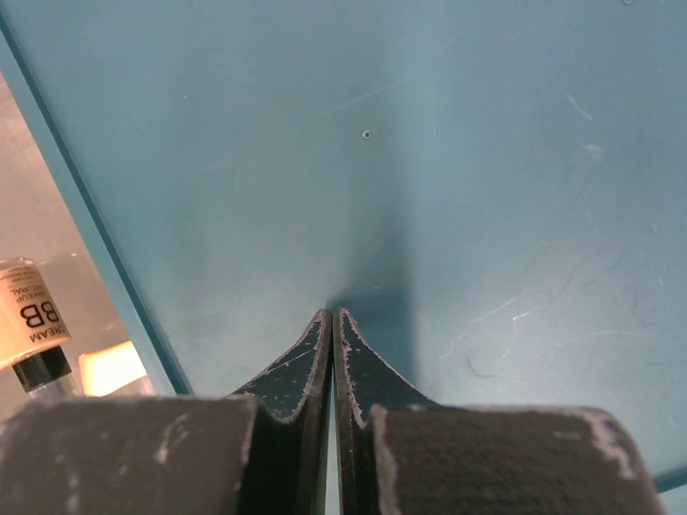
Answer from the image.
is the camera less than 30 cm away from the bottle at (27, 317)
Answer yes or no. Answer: yes
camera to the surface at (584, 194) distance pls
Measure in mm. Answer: approx. 141 mm
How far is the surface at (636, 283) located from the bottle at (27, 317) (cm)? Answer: approx. 27.3 cm
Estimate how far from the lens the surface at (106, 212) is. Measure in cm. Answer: approx. 16.1 cm
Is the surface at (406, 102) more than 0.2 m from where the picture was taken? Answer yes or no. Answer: no
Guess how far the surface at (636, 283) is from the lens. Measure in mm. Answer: approx. 140 mm
